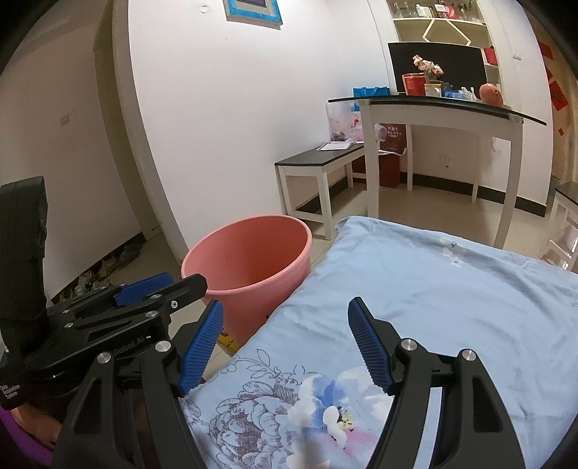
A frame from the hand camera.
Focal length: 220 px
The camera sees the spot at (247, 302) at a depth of 0.278 meters.
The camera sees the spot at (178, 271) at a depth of 1.252 meters.
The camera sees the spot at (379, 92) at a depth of 1.403 meters.
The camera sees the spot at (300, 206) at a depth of 1.472 meters.
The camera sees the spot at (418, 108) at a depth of 0.556 meters.
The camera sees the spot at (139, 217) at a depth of 1.678 meters.
